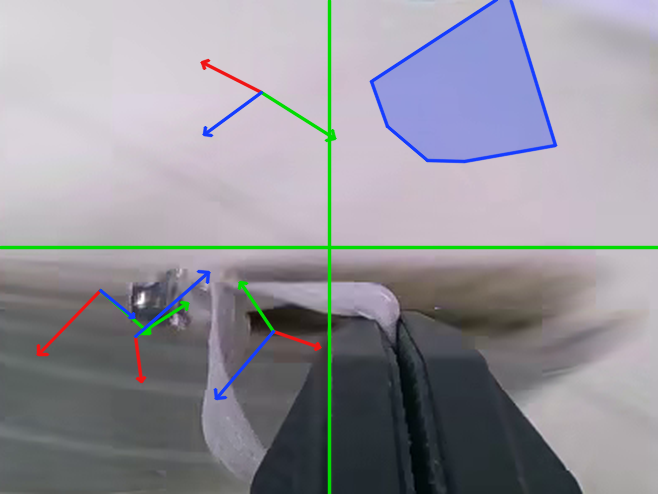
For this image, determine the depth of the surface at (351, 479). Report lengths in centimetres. 6.1 centimetres.
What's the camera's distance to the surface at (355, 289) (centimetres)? 10.6 centimetres.
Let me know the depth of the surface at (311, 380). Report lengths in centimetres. 7.6 centimetres.
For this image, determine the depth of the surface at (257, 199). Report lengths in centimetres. 35.4 centimetres.
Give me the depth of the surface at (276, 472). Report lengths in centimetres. 6.3 centimetres.
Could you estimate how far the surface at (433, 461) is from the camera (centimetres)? 6.4 centimetres.
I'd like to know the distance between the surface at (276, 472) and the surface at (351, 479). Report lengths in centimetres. 0.8 centimetres.
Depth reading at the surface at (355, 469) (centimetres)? 6.1 centimetres.
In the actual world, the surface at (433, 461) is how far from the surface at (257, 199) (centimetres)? 29.8 centimetres.
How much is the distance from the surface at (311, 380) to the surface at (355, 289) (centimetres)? 3.2 centimetres.
